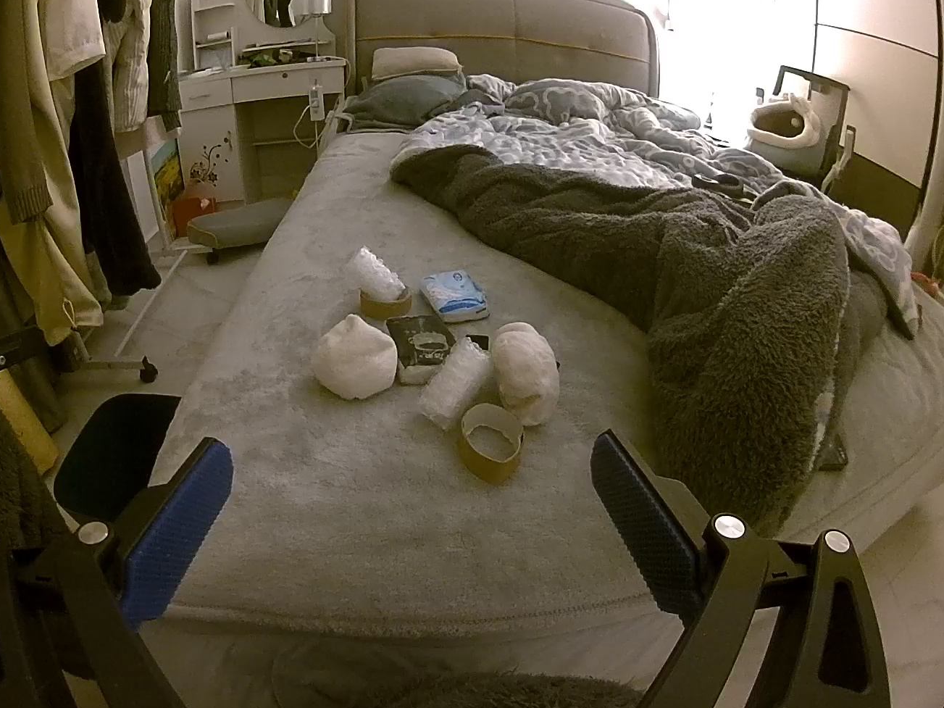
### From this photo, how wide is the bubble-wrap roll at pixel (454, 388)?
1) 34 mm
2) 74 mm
1

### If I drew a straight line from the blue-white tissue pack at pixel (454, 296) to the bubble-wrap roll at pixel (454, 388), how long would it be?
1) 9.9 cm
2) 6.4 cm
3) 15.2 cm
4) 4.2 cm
3

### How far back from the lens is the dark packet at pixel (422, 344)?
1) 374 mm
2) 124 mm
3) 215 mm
1

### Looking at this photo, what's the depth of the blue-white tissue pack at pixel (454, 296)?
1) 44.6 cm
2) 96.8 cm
1

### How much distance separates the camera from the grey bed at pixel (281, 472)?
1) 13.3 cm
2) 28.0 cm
2

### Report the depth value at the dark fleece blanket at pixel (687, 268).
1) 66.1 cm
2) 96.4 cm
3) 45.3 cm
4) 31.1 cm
4

